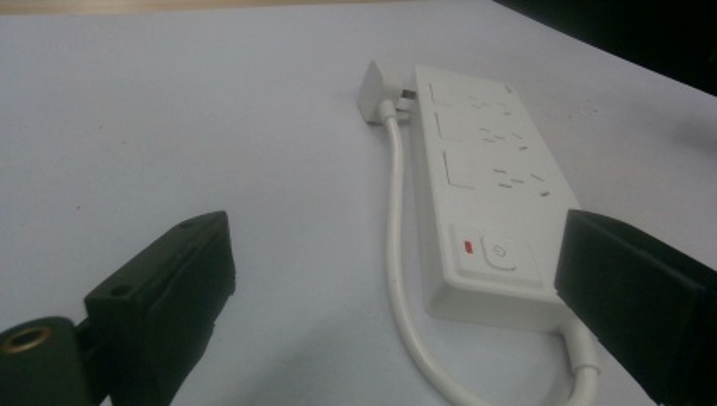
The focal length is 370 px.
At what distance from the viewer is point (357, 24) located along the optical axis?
402 mm

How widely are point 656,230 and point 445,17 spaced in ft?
1.205

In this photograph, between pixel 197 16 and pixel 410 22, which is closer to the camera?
pixel 197 16

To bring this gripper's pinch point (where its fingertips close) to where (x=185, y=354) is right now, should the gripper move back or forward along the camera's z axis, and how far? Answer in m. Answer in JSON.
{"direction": "back", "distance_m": 0.045}

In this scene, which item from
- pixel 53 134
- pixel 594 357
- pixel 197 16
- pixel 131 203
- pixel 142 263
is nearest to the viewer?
pixel 142 263

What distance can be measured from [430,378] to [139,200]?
0.504 feet

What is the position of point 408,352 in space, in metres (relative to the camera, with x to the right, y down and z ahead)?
(0.020, 0.061, 0.148)

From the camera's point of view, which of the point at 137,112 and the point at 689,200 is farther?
the point at 689,200

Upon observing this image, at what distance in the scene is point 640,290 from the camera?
0.070 m

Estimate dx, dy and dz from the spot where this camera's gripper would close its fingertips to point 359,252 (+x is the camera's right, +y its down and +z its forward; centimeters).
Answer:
(-0.9, 1.7, 6.6)

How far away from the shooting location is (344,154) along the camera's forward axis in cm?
23.3

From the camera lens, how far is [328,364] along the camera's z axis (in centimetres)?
13.9

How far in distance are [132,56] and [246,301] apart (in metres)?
0.219

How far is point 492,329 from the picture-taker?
164mm

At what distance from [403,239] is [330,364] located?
0.076m

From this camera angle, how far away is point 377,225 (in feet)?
0.641

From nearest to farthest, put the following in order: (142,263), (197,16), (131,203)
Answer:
(142,263) → (131,203) → (197,16)

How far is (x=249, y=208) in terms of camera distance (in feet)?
0.609

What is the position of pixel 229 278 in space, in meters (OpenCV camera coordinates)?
(-0.031, 0.018, 0.087)

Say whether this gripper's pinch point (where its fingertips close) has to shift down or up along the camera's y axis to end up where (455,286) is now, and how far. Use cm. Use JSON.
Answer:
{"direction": "down", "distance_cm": 2.6}

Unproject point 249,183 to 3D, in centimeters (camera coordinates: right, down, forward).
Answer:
(-5.9, -1.1, 19.8)

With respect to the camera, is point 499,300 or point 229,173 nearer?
point 499,300

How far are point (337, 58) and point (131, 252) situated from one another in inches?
9.63

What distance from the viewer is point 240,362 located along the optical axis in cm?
13.3

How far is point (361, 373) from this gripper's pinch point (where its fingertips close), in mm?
63

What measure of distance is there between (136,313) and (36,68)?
264mm

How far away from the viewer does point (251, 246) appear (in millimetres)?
170
